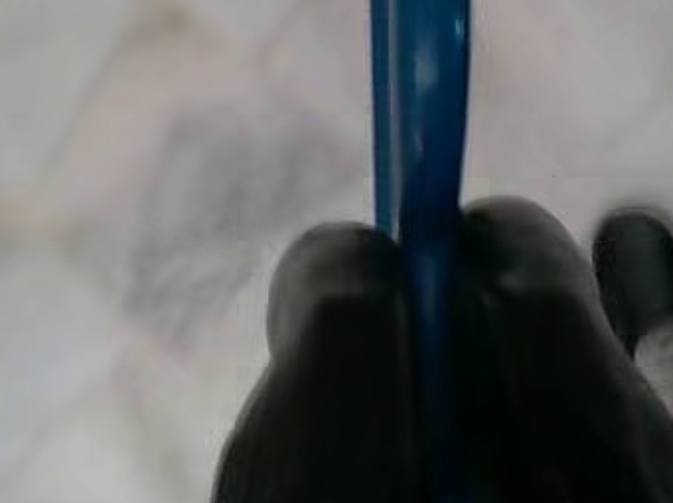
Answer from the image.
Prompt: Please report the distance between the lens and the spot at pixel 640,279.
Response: About 587 millimetres

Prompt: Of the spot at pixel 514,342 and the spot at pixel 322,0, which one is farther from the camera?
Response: The spot at pixel 322,0

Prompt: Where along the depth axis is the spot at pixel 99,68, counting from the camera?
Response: About 725 millimetres

